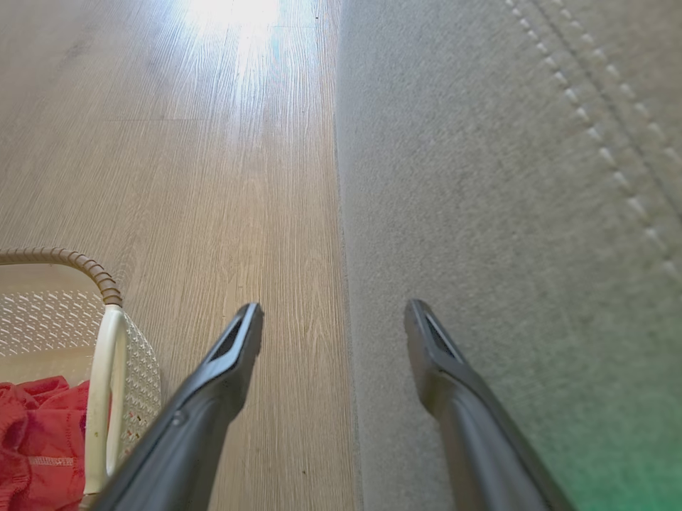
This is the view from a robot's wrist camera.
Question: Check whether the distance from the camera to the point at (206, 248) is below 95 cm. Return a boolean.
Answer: true

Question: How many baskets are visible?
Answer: Just one

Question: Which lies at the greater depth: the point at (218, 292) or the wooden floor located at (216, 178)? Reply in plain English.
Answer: From the camera's viewpoint, the farther of the point at (218, 292) and the wooden floor located at (216, 178) is the wooden floor located at (216, 178).

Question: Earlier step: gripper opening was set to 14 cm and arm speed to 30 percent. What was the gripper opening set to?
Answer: The gripper opening was set to 14 cm.

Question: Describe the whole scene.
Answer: The camera looks down at a light brown wood-look floor with a bright reflection near the top. A grey fabric surface with stitched seams fills the right side, and a cream woven-style basket containing red fabric sits at the lower left. Two dark gripper fingers reach in from the bottom, holding nothing.

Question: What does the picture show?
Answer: A gripper's two dark fingers are held above a wood-look floor, between a cream basket with red cloth in it and a large grey upholstered piece of furniture.

